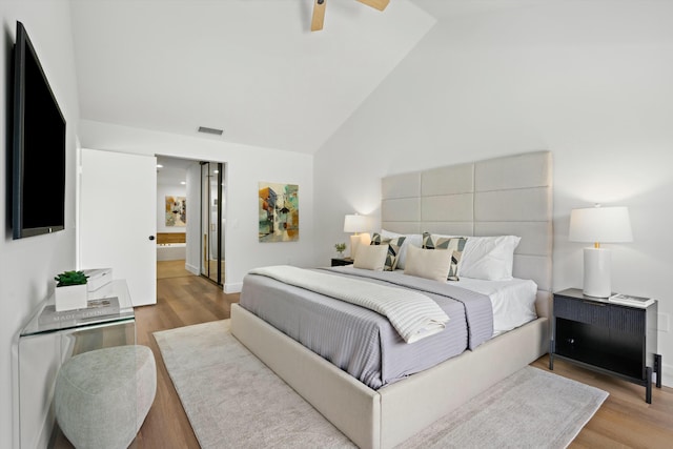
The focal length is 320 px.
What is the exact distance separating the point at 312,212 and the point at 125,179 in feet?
9.83

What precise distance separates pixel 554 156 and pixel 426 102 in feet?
5.44

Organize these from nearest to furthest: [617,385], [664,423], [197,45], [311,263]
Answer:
[664,423] < [617,385] < [197,45] < [311,263]

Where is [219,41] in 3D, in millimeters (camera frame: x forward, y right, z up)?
(3445, -1245, 1943)

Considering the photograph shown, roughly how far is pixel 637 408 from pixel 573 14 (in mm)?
3018

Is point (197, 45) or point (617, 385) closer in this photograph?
point (617, 385)

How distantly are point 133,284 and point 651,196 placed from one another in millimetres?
5498

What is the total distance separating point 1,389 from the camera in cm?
103

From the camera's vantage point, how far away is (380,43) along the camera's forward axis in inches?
157

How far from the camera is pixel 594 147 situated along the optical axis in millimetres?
2668

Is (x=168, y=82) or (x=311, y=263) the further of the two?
(x=311, y=263)

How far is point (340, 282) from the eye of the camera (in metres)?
2.51

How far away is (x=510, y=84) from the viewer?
3.20 metres

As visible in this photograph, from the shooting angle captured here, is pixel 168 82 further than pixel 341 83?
No

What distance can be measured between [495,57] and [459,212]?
1.62 meters

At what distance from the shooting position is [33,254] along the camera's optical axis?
1533mm

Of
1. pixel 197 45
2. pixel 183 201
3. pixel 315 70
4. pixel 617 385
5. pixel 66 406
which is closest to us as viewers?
pixel 66 406

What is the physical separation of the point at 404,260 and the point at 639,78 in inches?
95.4

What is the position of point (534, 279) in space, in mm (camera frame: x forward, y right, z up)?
(2957, 1807, -498)

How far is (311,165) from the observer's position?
611 centimetres

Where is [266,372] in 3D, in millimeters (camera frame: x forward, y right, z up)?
(2477, -534, -1132)

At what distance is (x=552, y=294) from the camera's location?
109 inches

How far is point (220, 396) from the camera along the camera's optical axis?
214cm
